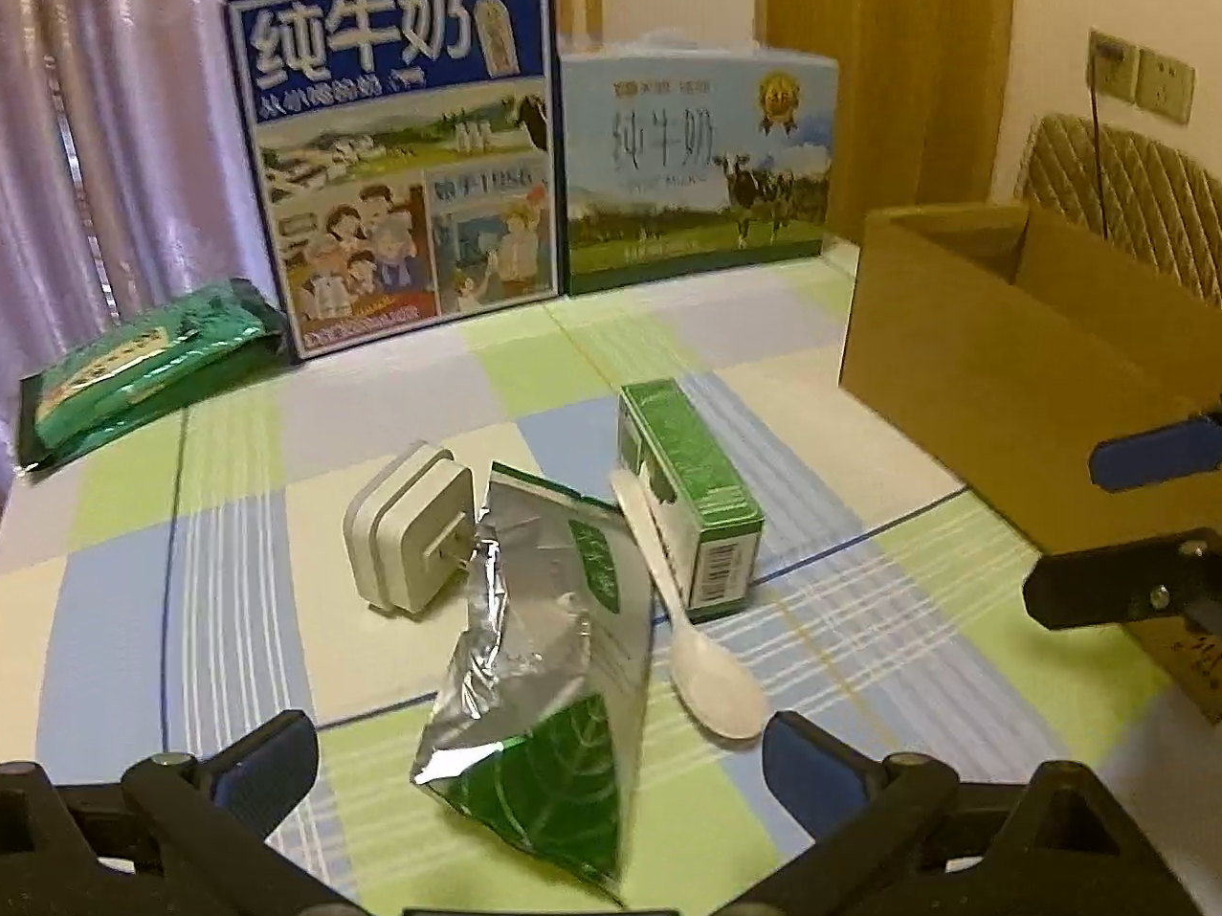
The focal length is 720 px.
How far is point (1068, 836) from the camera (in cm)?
7.0
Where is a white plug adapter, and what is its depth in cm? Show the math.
Position in the image: (411, 518)
Edge pixels: (357, 586), (467, 469)
Size in pixels = √((467 - 357)² + (586 - 469)²) = 161 px
Actual size ≈ 7.1 cm
Depth = focal length × actual size / size in pixels = 720 × 7.1 / 161 = 31.8 cm
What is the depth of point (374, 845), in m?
0.245
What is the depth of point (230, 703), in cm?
29.2
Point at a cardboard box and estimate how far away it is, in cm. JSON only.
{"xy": [1007, 337], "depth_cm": 30.6}
